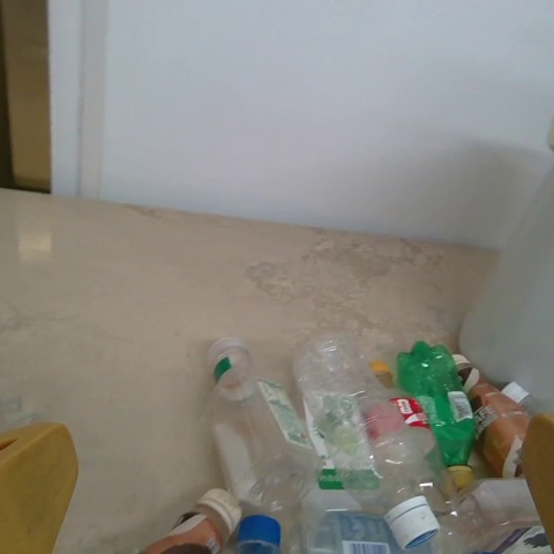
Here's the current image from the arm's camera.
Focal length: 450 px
> Asked to hand over the left-hand one of the two as seen in the picture, which would you give, the orange-brown labelled bottle at (501, 420) or the white cap at (412, 522)?
the white cap
> To back off from the orange-brown labelled bottle at (501, 420), should the gripper head right or left in the camera's view?
left
> To touch the orange-brown labelled bottle at (501, 420), would the camera have to travel farther than the white cap at (412, 522) is from it?
yes
> Someone ordered these by distance from the lens, farthest first: the orange-brown labelled bottle at (501, 420), then the white cap at (412, 522). Is that wrong or correct?
correct
